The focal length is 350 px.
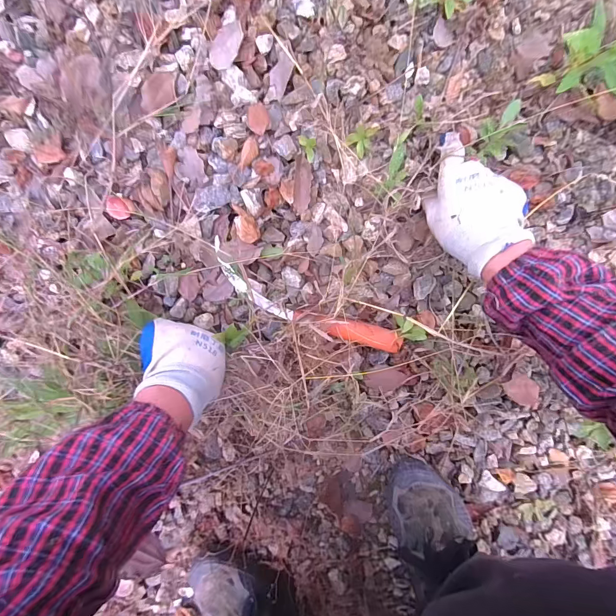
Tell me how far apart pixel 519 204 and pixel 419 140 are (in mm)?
157

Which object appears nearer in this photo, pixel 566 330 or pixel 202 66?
pixel 566 330

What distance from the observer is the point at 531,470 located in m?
0.47

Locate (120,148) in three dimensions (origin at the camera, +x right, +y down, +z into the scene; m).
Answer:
(-0.235, -0.199, 0.430)

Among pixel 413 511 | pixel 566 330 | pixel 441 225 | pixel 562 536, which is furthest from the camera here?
pixel 562 536

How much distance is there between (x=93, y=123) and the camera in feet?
1.39

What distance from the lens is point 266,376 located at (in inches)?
15.52

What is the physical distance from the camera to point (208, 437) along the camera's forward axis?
1.463 ft

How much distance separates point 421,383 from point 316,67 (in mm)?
419

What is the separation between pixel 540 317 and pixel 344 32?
402 mm

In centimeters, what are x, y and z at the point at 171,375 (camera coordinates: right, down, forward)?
(-13.6, 6.7, 34.2)

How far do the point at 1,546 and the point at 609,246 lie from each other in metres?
0.64

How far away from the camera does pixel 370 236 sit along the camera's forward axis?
1.412ft

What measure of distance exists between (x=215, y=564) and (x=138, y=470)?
259mm

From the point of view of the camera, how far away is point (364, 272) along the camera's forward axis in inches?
17.30

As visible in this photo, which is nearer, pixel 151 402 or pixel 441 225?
pixel 151 402

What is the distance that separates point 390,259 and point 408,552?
35.3 centimetres

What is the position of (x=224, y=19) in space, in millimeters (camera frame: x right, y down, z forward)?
(-103, -354, 425)

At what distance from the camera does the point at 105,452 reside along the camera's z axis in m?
0.26

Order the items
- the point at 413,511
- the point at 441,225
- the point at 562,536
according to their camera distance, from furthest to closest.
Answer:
1. the point at 562,536
2. the point at 413,511
3. the point at 441,225

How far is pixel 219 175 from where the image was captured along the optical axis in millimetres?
438

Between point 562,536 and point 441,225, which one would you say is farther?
point 562,536

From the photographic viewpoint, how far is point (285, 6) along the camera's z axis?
426mm
